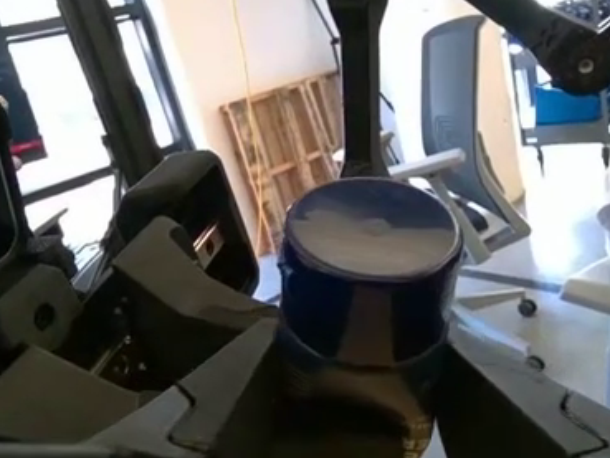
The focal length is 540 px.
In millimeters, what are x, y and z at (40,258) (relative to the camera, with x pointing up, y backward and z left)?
(-8, -149, 74)

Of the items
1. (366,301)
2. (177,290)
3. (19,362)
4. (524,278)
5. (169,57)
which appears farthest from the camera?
(169,57)

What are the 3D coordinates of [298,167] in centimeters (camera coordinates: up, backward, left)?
(42.1, -374.5, 4.7)

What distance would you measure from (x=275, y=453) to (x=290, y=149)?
11.924ft

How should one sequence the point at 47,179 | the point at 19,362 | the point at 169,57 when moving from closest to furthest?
the point at 19,362, the point at 47,179, the point at 169,57

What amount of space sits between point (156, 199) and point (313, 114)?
362.8 cm

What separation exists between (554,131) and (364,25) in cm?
328.6

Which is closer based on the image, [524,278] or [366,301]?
[366,301]

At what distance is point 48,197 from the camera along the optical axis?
9.555 ft

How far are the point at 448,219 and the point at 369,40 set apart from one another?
0.575 meters

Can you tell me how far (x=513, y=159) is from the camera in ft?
11.100

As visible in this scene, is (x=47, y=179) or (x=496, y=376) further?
(x=47, y=179)

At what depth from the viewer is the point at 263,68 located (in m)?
3.392

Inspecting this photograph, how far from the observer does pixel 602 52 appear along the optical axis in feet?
1.601

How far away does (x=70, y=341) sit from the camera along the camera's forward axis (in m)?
0.145

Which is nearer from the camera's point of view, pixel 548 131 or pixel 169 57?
pixel 169 57

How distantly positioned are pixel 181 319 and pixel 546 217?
3.157 meters

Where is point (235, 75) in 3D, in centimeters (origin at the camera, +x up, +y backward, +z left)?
(94.1, -332.1, 42.7)

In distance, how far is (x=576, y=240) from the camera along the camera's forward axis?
2589 mm

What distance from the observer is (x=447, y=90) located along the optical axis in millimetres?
1760

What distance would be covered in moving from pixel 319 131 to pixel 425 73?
191.0 centimetres

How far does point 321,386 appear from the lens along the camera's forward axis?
3.48 inches

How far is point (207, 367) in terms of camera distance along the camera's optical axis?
0.262ft
